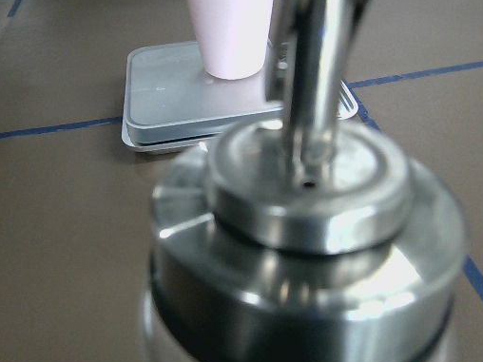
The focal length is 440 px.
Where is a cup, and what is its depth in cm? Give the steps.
Location: (227, 20)
Endpoints: (194, 27), (271, 10)
Size in the image = sqrt((271 - 194)^2 + (27 - 10)^2) = 79 px
Actual size ≈ 6.5 cm
Depth = focal length * actual size / size in the image = 440 * 6.5 / 79 = 36.2 cm
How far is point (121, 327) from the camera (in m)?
0.265
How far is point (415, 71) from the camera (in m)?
0.454
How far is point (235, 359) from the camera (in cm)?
14.6
